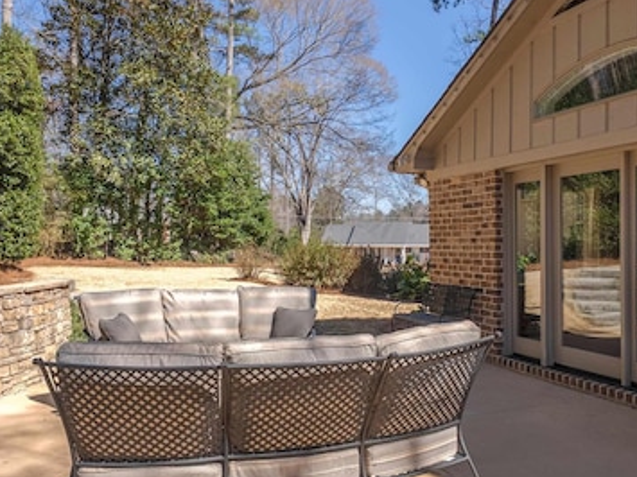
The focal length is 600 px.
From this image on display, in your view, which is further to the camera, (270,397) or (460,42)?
(460,42)

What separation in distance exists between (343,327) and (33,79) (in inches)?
213

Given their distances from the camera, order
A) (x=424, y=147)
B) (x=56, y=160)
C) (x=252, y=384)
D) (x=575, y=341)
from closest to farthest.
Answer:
(x=252, y=384) < (x=575, y=341) < (x=424, y=147) < (x=56, y=160)

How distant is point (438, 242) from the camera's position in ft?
24.7

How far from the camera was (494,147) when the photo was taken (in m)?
6.43

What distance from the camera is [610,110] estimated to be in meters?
5.03

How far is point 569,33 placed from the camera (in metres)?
5.49

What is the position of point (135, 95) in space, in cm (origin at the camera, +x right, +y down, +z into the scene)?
(-486, -381, 1624)

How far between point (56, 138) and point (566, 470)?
1572cm

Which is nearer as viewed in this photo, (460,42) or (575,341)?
(575,341)

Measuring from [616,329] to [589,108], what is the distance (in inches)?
77.8

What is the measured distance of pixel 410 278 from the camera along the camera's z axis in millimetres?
11986

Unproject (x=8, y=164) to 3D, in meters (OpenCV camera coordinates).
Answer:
(-3.58, -0.86, 7.11)

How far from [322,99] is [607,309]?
65.8 ft

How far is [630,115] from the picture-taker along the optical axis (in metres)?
4.86

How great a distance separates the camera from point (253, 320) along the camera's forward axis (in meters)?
5.72

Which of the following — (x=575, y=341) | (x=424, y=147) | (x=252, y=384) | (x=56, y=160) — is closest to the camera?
(x=252, y=384)

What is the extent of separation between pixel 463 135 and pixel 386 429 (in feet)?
15.8

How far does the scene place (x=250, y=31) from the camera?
72.2 ft

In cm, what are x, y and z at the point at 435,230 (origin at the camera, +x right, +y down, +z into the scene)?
(149, -10, 760)

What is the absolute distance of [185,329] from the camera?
18.0 feet

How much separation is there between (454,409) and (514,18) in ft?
13.8
